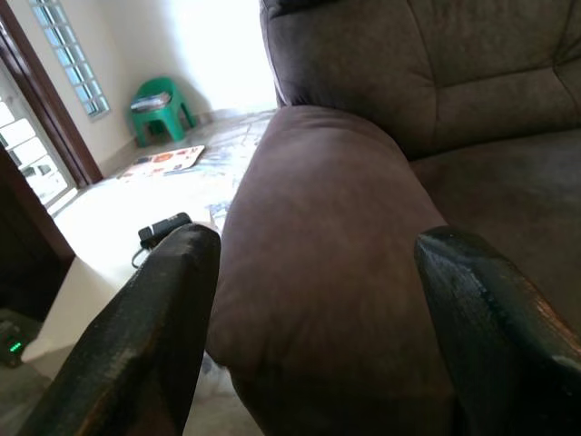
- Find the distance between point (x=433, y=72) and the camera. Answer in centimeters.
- 70.9 centimeters
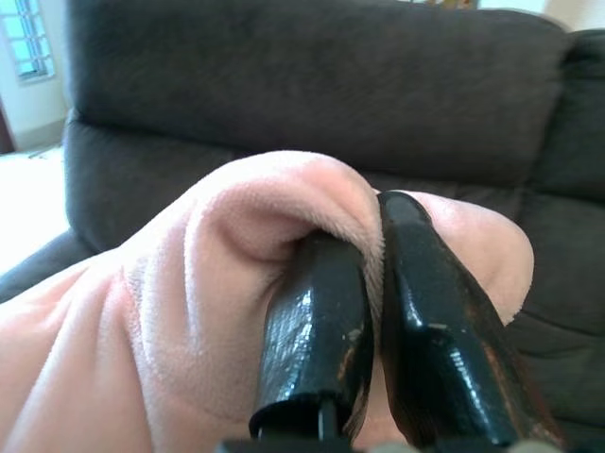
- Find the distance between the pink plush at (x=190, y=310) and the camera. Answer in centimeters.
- 7.5 centimeters
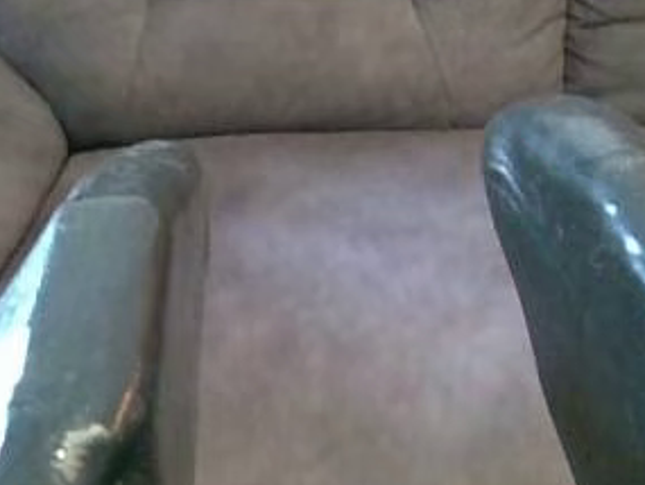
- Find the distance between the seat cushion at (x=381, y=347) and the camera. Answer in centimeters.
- 51.6 centimeters
